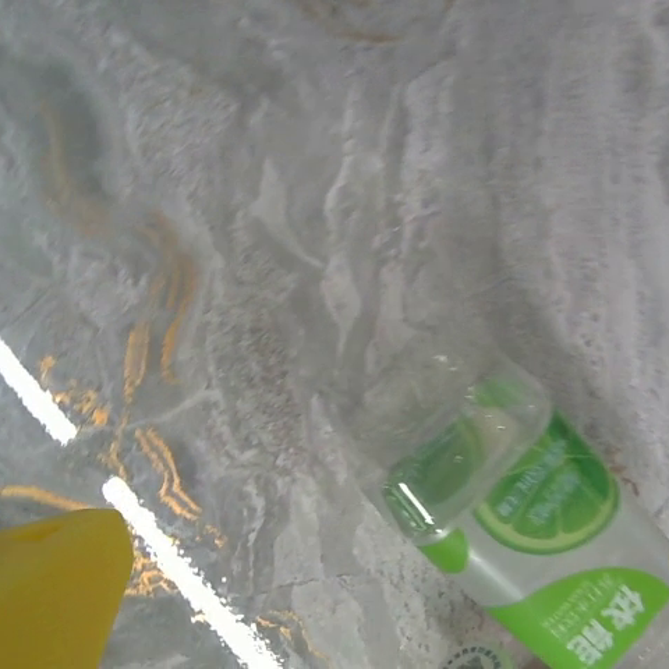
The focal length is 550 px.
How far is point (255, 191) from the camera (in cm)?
17.3
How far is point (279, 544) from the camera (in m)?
0.190
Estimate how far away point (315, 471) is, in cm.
19.0
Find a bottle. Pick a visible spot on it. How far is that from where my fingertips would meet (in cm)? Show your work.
Where the fingertips would meet: pixel (400, 541), depth ≈ 9.3 cm
Bottle: pixel (467, 459), depth ≈ 14.8 cm
Ahead = object depth - fingertip depth = 14.8 - 9.3 = 5.5 cm
Right of the fingertips ≈ 1.9 cm
Down from the fingertips ≈ -0.1 cm
Distance = √(ahead² + right² + down²) = √(5.5² + 1.9² + (-0.1)²) = 5.8 cm
